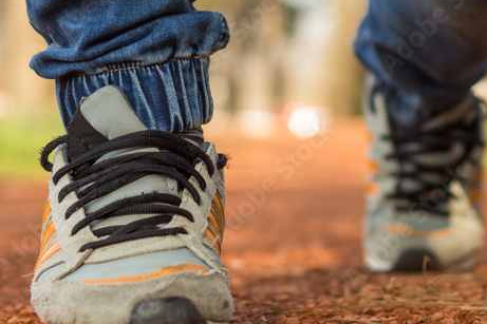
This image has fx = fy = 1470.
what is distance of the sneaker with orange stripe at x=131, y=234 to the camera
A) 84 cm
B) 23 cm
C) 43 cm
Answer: A
